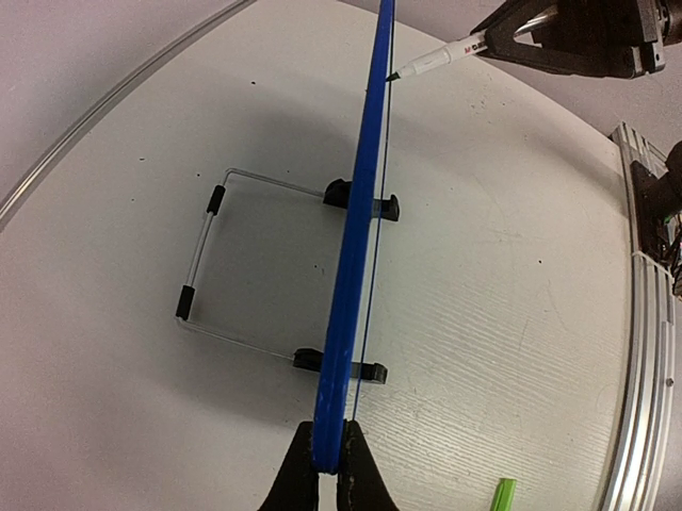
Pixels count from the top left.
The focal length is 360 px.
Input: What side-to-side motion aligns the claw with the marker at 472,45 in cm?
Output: Right: 7.2 cm
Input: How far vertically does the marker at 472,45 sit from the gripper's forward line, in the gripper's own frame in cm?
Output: Up: 11.4 cm
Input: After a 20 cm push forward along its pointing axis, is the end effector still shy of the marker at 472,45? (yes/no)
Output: No
